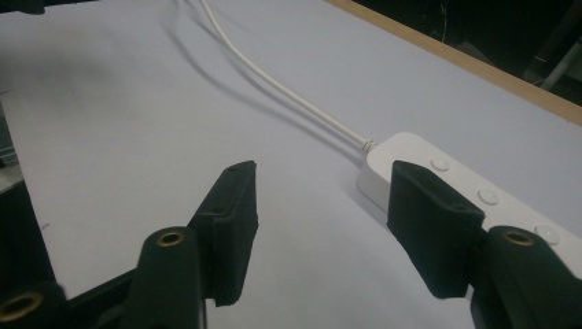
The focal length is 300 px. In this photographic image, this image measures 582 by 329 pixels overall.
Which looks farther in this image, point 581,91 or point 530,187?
point 581,91

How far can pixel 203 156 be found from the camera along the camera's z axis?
268mm

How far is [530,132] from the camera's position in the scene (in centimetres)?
33.1

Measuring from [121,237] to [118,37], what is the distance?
31.6 cm

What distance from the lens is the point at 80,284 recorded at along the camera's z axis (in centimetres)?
18.7

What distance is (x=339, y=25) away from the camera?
1.598 ft

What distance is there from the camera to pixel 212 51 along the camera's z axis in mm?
396

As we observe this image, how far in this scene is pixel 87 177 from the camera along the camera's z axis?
0.796 ft

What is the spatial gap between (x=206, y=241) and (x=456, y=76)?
0.440 m

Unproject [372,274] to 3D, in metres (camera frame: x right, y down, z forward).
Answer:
(0.057, 0.077, 0.207)

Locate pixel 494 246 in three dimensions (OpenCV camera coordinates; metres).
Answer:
(0.044, 0.018, 0.064)

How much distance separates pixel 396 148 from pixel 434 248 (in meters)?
0.184

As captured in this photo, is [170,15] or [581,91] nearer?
[170,15]

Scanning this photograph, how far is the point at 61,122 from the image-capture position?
28.3 centimetres

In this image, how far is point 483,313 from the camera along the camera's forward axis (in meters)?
0.065

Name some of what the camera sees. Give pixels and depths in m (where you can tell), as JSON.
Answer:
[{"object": "strip", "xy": [419, 151], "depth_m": 0.250}, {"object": "cable", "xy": [275, 82]}]

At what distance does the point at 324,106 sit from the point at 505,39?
146.1cm

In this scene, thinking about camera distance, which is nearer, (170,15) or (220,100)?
(220,100)
